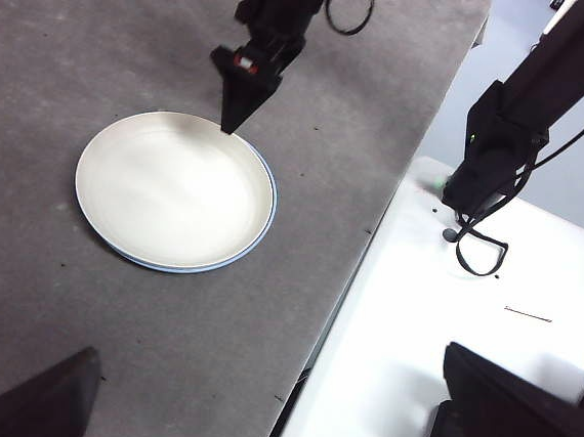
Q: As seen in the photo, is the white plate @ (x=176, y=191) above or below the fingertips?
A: above
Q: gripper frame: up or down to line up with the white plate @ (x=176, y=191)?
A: down
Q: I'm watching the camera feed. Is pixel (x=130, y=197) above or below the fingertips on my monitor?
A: above
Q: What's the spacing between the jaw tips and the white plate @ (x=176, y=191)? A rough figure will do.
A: 42 centimeters
